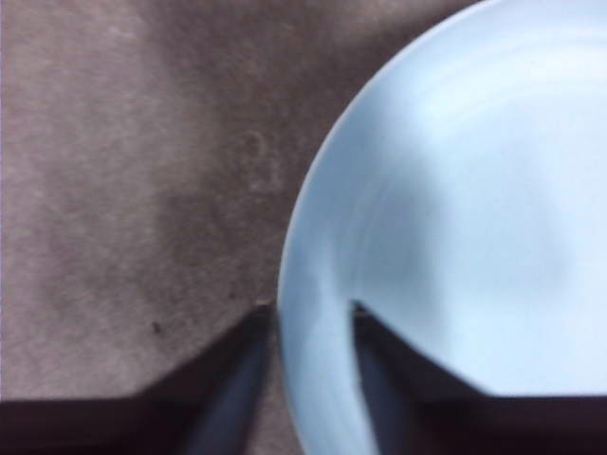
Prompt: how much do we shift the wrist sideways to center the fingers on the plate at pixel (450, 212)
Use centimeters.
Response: right: 5.1

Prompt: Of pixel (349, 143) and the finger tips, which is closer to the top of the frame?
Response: pixel (349, 143)

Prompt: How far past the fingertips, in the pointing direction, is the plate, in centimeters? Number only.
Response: 3.4

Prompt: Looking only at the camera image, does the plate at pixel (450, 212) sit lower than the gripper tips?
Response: no

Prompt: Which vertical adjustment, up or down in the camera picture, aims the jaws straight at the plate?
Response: up

